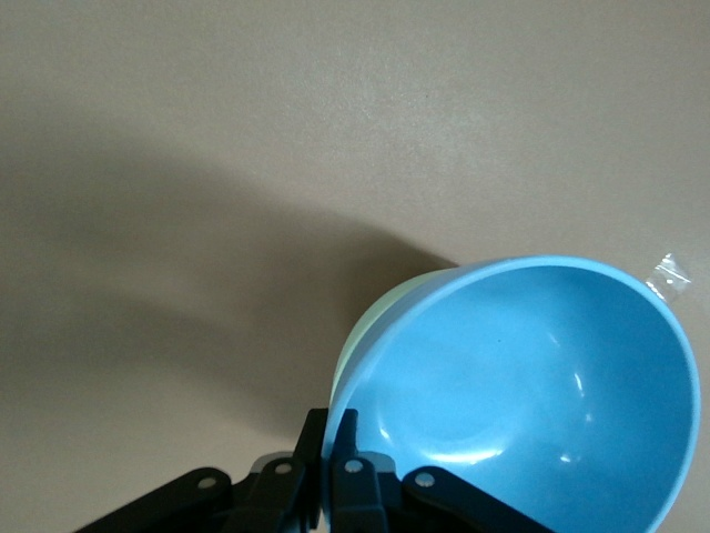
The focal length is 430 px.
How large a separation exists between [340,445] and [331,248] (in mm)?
121

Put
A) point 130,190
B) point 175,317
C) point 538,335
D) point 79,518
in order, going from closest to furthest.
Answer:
point 538,335
point 130,190
point 175,317
point 79,518

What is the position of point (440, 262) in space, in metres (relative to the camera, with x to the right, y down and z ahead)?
(0.047, -0.005, 0.247)

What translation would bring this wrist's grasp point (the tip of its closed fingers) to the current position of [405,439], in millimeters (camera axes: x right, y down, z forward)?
(30, 7, 13)

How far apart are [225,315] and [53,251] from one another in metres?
0.088

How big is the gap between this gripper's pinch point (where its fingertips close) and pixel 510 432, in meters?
0.077

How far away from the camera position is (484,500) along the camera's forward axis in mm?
101

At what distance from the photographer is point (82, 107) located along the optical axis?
19.5cm

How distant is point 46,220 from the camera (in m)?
0.205

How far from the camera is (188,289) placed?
226 millimetres

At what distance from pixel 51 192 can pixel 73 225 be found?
0.018 meters

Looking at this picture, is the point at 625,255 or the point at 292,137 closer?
the point at 292,137

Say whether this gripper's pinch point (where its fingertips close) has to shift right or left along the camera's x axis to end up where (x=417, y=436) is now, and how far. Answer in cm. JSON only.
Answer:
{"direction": "right", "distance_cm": 3.5}

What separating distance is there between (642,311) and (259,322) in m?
0.178

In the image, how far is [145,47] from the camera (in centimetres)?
19.3

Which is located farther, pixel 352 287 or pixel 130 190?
pixel 352 287

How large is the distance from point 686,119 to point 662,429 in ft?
0.641

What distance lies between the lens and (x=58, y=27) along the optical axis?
0.185m

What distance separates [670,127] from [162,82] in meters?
0.279

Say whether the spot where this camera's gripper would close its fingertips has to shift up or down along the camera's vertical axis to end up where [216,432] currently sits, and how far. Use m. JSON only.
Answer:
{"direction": "down", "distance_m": 0.033}

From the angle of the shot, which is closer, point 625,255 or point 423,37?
point 423,37

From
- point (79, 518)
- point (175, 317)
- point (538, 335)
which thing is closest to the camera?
point (538, 335)

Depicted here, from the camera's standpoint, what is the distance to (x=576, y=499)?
0.545ft

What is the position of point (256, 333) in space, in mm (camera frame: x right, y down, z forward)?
(-57, 35, 240)

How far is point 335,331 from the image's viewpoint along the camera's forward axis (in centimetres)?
24.7

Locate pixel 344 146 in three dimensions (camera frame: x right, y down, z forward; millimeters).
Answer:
(-7, -64, 220)

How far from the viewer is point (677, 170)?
0.847 feet
